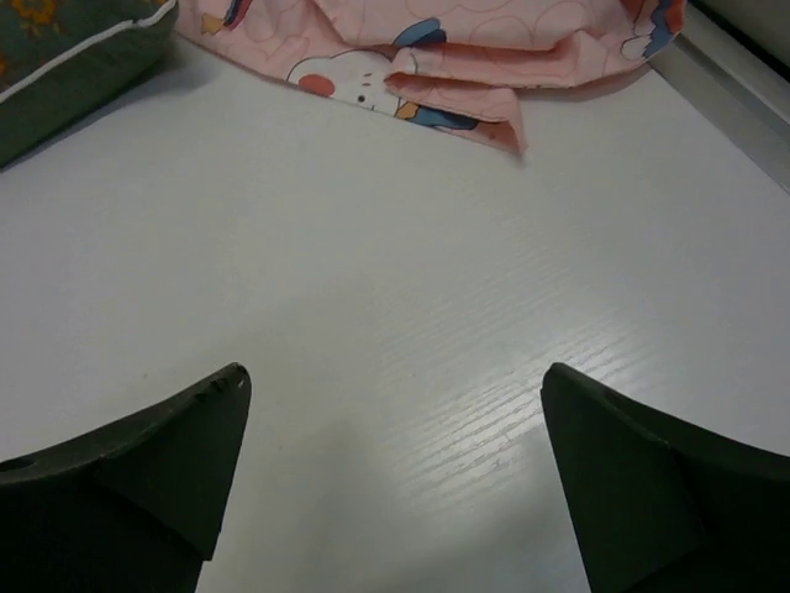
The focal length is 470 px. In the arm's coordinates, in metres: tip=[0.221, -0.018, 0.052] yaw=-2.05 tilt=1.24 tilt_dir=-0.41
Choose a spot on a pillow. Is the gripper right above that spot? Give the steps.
Pillow: pixel (47, 67)
Spot straight below the gripper: (431, 413)
Error right in the image ≈ -0.219 m
Error up in the image ≈ 0.205 m
Image right, in the arm's axes = (cos(yaw), sin(yaw)) = (cos(-2.05), sin(-2.05)) = (-0.461, -0.887)
Image up, in the arm's axes = (-sin(yaw), cos(yaw)) = (0.887, -0.461)
Move = error right * image right + error up * image up = -0.219 * (-0.461, -0.887) + 0.205 * (0.887, -0.461) = (0.283, 0.100) m
Goal = tip + move = (0.221, -0.018) + (0.283, 0.100) = (0.504, 0.082) m
Distance to move = sqrt(0.283^2 + 0.100^2) = 0.300 m
Lined up (within 0.02 m)? 0.300 >= 0.02, so no
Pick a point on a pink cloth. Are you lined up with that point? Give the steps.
Pink cloth: pixel (440, 64)
Spot straight below the gripper: (431, 413)
Error right in the image ≈ 0.014 m
Error up in the image ≈ 0.200 m
Image right, in the arm's axes = (cos(yaw), sin(yaw)) = (cos(-2.05), sin(-2.05)) = (-0.461, -0.887)
Image up, in the arm's axes = (-sin(yaw), cos(yaw)) = (0.887, -0.461)
Move = error right * image right + error up * image up = 0.014 * (-0.461, -0.887) + 0.200 * (0.887, -0.461) = (0.171, -0.105) m
Goal = tip + move = (0.221, -0.018) + (0.171, -0.105) = (0.392, -0.123) m
Distance to move = sqrt(0.171^2 + (-0.105)^2) = 0.201 m
Lined up (within 0.02 m)? 0.201 >= 0.02, so no
